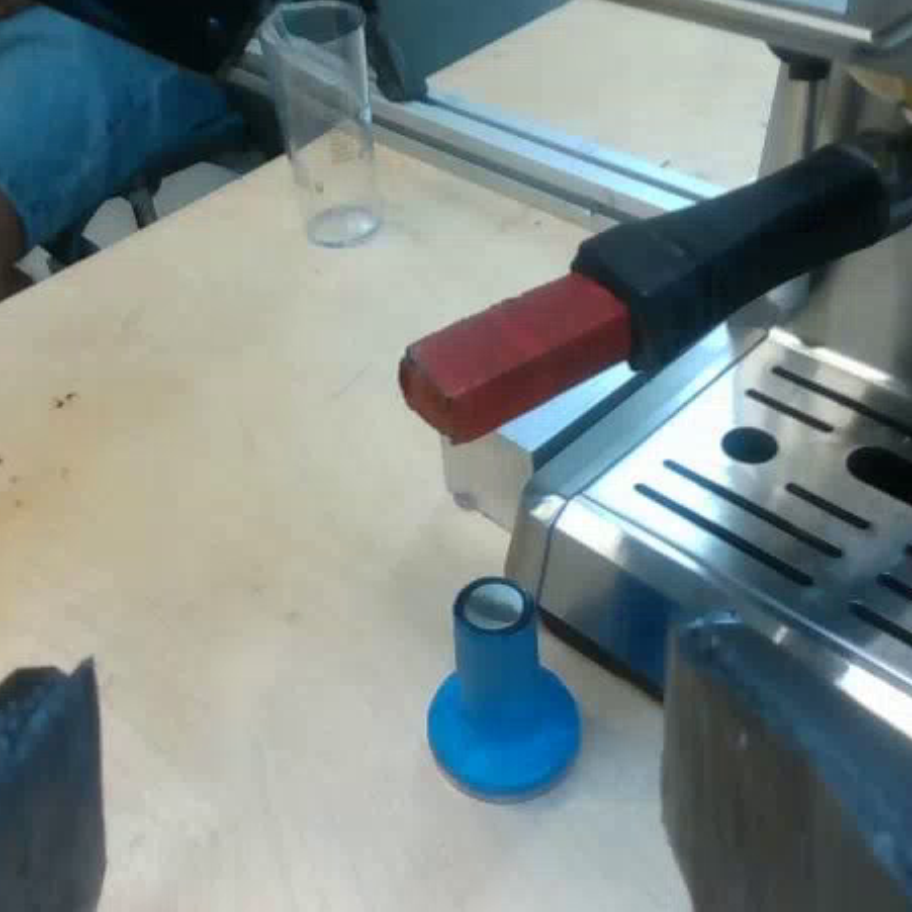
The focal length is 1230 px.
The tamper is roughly 4 cm across.
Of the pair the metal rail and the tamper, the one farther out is the metal rail.
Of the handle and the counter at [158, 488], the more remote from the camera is the counter.
